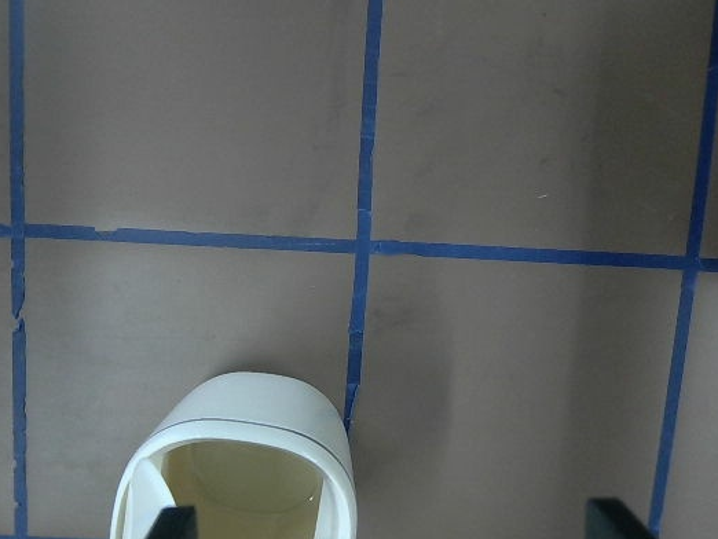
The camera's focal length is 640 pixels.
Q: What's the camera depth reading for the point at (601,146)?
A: 44.5 centimeters.
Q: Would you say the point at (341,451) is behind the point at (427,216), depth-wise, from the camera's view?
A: no
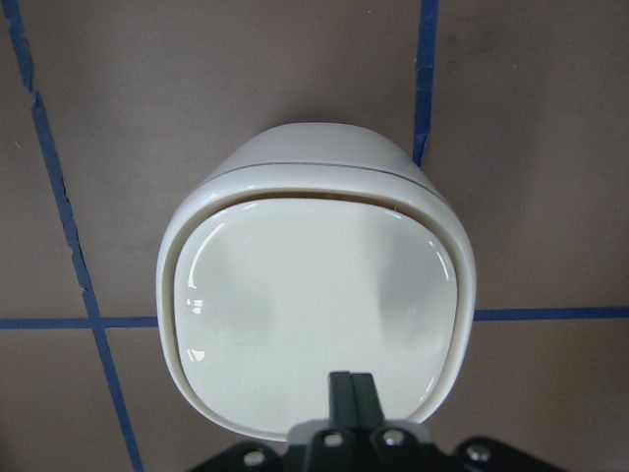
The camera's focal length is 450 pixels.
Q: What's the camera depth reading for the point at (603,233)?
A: 30.7 centimeters.
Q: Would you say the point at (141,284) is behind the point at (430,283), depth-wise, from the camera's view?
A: yes
